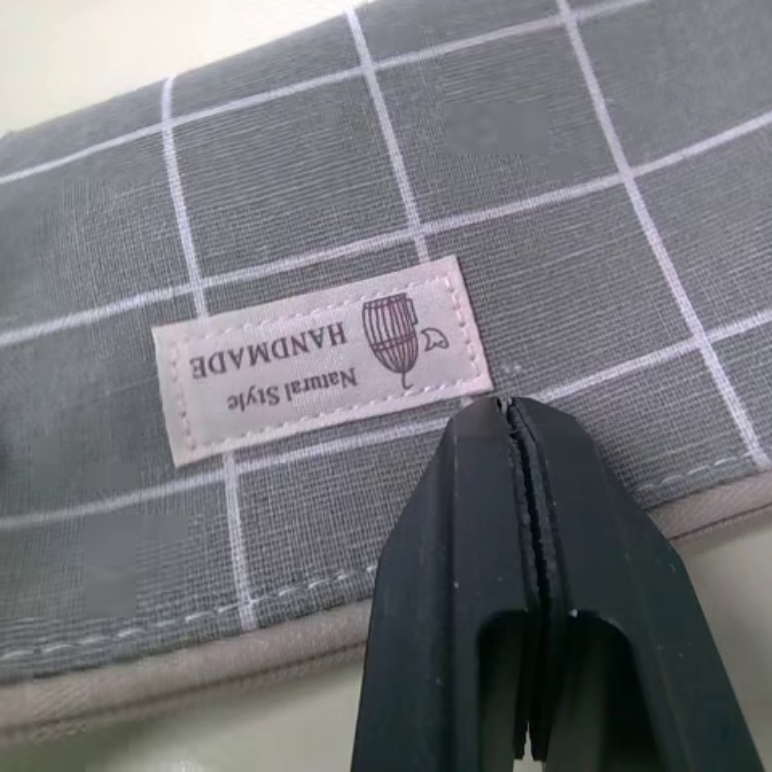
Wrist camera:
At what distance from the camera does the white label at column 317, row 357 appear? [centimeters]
Approx. 10.4 centimeters.
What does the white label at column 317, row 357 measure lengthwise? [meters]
Approx. 0.053 meters.
